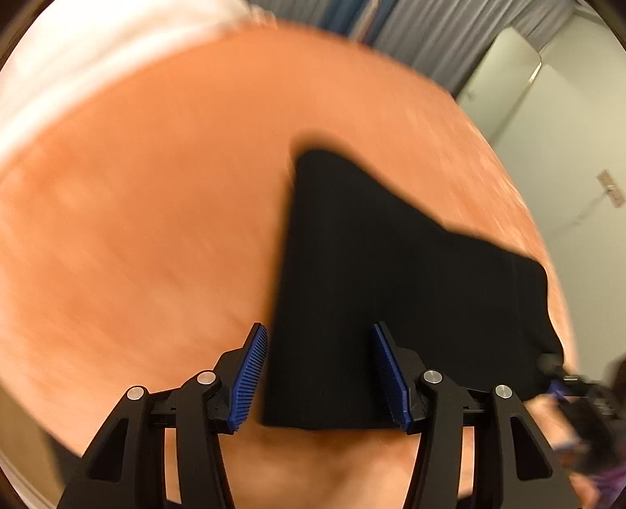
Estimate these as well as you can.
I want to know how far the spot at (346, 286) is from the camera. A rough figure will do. 6 in
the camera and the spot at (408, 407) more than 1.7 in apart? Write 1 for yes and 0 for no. 1
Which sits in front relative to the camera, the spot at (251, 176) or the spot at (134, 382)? the spot at (134, 382)
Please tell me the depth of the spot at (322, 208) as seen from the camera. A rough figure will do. 8 in
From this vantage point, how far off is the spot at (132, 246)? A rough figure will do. 6 in
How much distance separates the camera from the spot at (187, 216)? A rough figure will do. 7 in
